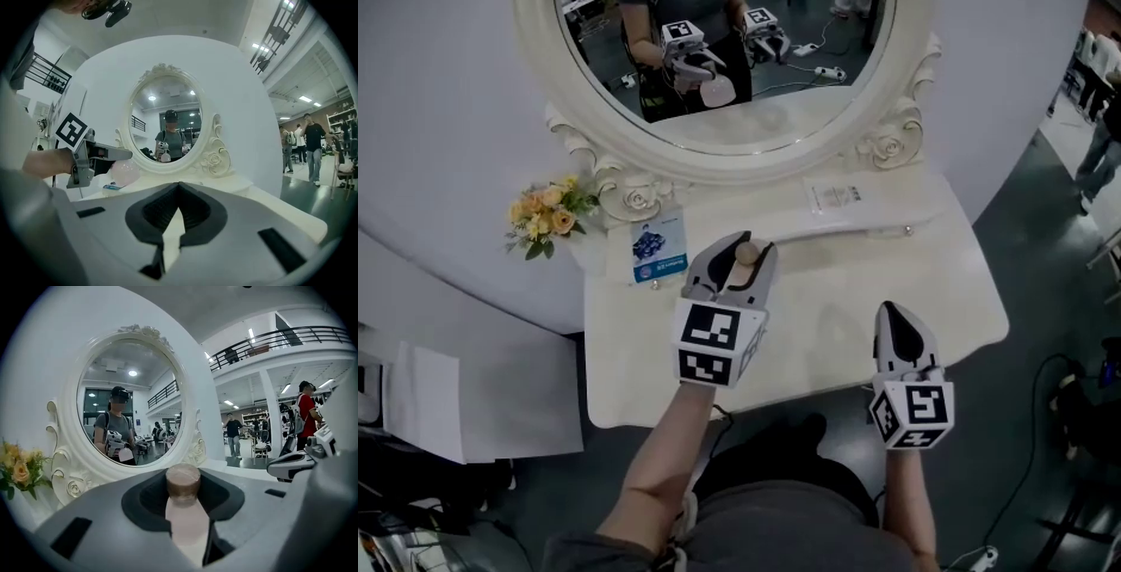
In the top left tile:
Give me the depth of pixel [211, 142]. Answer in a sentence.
Its depth is about 0.393 metres.
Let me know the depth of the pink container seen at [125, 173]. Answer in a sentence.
I'd estimate 0.196 metres.
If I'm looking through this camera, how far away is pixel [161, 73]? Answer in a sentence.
It's 0.467 metres away.
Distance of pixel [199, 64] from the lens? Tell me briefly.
Around 0.462 metres.
